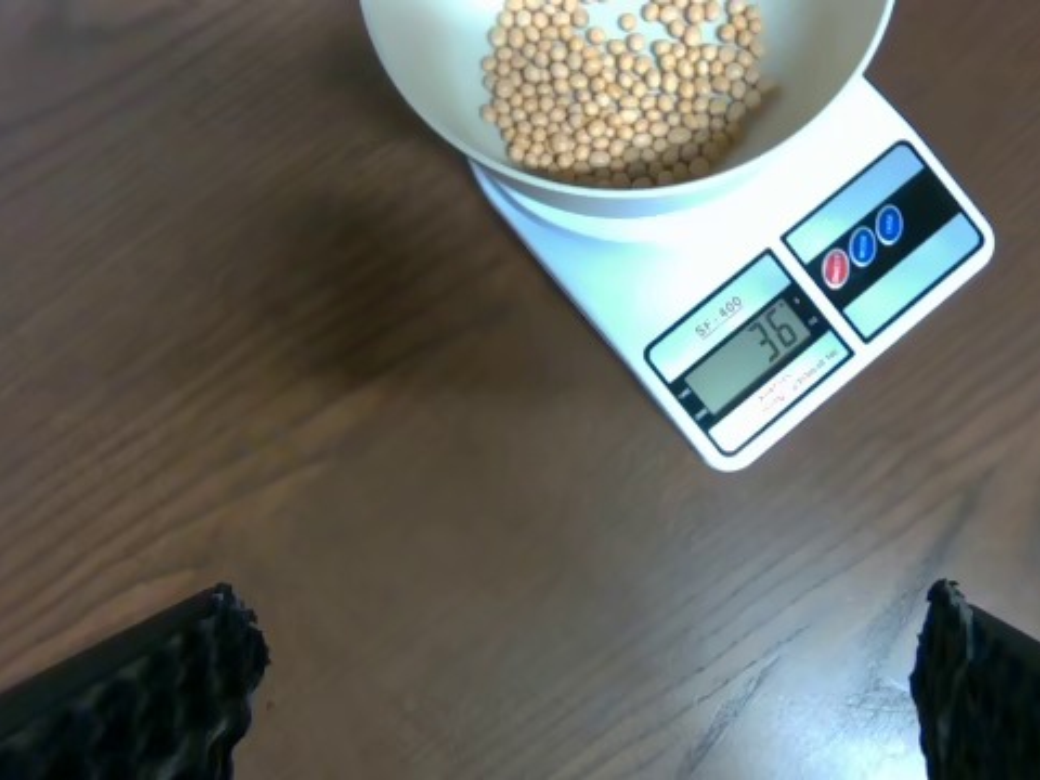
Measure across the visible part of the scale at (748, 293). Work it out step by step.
Physical size: about 15.3 cm
Opposite edges: (596, 327), (878, 93)
Size in pixels = sqrt((878 - 596)^2 + (327 - 93)^2) = 366 px
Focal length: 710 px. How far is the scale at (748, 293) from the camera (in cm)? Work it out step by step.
Depth = focal length * physical size / size in pixels = 710 * 15.3 / 366 = 29.7 cm
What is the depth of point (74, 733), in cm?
6.6
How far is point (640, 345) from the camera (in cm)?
28.4
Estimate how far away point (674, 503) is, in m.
0.294
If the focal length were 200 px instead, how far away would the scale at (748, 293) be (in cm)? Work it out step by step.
Depth = focal length * physical size / size in pixels = 200 * 15.3 / 366 = 8.4 cm
